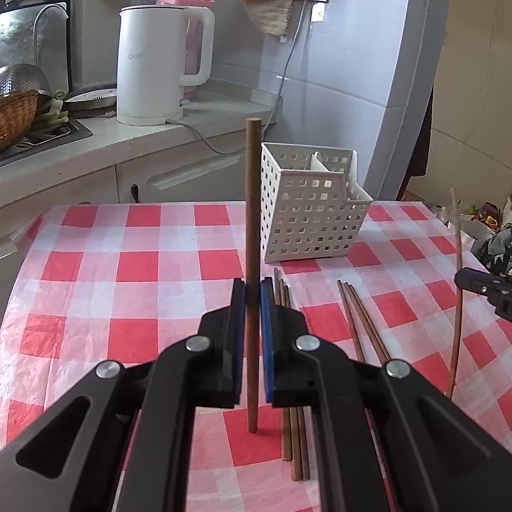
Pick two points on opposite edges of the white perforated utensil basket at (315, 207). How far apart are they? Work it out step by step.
Actual size ≈ 16.1 cm
Edge pixels: (315, 258), (317, 147)
Size in the image = √((317 − 315)² + (258 − 147)²) = 111 px
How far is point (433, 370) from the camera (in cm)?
27.6
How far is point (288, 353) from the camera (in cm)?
7.5
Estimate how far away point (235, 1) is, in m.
0.711
